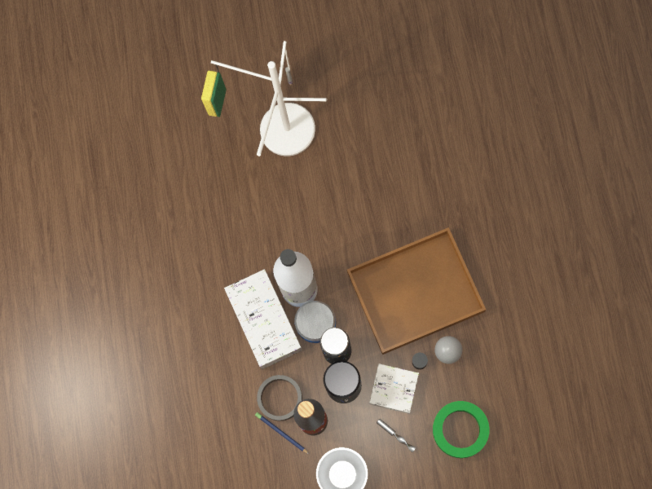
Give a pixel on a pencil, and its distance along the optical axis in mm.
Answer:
(281, 433), 2449 mm

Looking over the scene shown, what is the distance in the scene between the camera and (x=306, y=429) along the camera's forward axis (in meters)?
2.33

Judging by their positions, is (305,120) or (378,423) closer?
(378,423)

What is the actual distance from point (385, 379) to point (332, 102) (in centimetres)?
62.2

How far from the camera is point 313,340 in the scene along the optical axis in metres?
2.47

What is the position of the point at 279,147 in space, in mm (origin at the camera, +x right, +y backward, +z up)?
(-100, -2589, 209)

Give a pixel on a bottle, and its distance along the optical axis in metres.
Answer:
[310, 416], 2.255 metres

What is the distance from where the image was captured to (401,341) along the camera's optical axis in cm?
248.6

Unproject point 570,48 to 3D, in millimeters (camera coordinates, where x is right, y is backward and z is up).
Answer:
(535, -2624, 430)

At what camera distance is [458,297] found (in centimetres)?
250.2

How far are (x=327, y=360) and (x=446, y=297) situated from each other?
28.2 cm

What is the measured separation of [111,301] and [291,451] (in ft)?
1.63

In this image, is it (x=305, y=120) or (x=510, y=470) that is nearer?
(x=510, y=470)

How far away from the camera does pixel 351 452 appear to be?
7.910 ft

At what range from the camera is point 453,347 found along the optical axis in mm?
2424

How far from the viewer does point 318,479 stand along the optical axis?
2.40m

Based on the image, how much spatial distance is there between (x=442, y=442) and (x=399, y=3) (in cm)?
97.5

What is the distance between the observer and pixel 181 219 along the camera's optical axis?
2.58 metres
